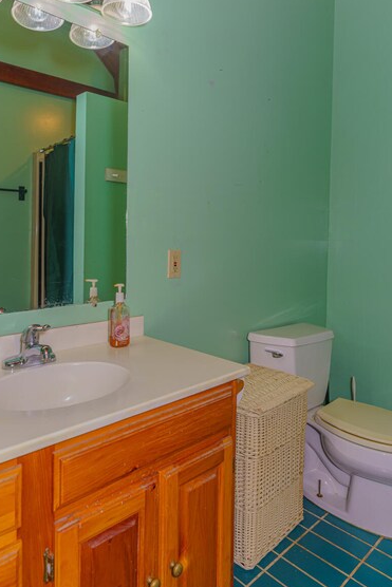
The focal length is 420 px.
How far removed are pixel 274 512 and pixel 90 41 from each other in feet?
6.26

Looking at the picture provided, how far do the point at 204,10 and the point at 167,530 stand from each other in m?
1.92

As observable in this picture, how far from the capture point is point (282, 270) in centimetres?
235

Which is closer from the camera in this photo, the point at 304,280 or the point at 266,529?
the point at 266,529

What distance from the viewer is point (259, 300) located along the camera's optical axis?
2219 millimetres

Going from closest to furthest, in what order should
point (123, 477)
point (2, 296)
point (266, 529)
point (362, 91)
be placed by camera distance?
point (123, 477), point (2, 296), point (266, 529), point (362, 91)

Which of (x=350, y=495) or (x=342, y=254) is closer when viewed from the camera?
(x=350, y=495)

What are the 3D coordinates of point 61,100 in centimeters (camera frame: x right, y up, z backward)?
(-45, 65, -131)

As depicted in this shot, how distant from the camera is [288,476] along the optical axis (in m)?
1.86

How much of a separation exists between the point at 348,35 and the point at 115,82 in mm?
1770

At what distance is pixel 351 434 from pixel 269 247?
93cm

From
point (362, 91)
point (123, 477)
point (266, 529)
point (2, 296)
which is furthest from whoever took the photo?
point (362, 91)

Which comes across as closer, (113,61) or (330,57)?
(113,61)

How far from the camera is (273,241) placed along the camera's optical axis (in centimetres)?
226

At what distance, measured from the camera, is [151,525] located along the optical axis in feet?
3.79

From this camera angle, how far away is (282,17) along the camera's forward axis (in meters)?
2.14

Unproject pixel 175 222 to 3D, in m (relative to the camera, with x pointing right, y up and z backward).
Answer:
(-0.09, 0.30, -1.72)

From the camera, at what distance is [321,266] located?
2.66 m

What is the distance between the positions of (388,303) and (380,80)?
126 cm

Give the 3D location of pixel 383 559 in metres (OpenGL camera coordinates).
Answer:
(0.70, -0.99, -1.81)

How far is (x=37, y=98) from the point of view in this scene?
4.12 ft

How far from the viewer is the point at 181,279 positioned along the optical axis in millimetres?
1779

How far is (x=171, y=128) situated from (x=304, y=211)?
3.64 feet
